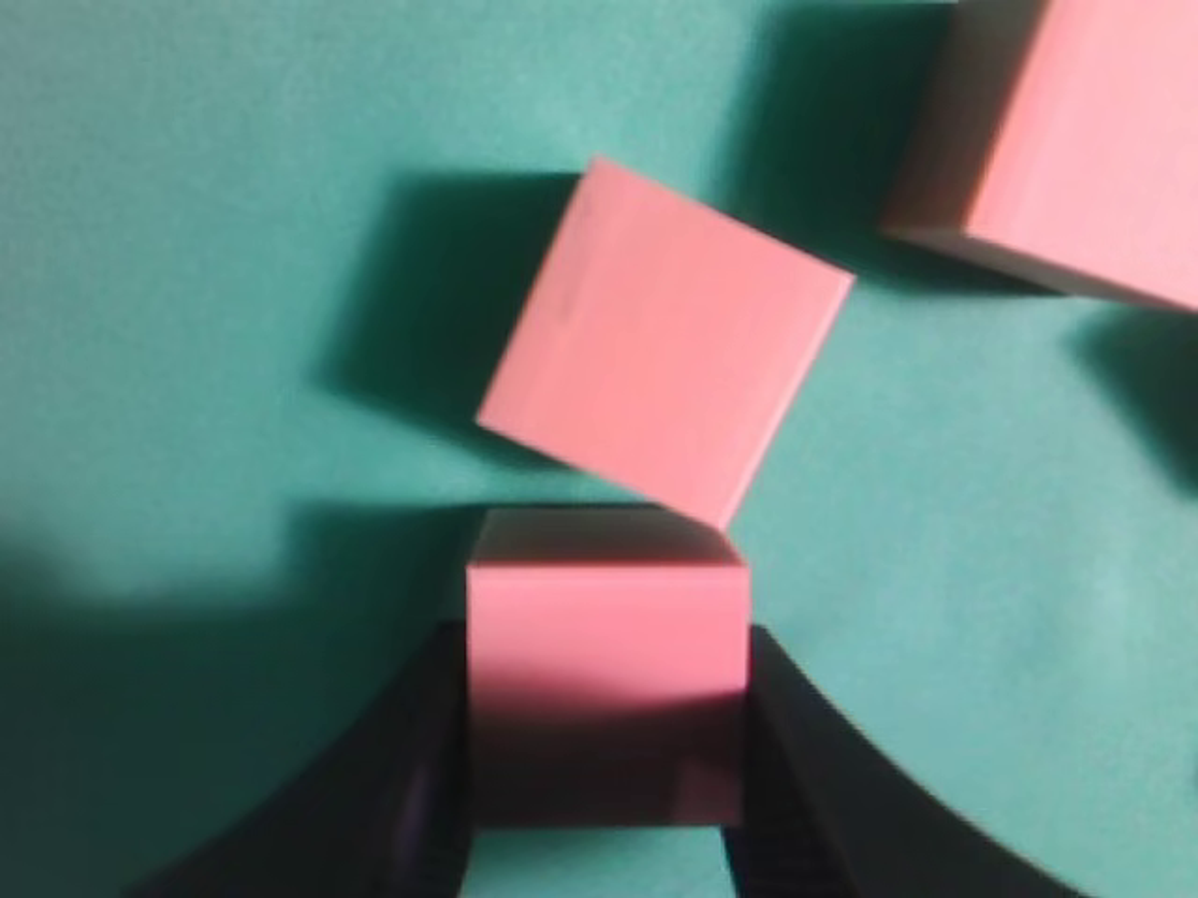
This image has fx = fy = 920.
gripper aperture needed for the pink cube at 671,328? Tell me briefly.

The pink cube at 671,328 is approximately 3.0 centimetres in width.

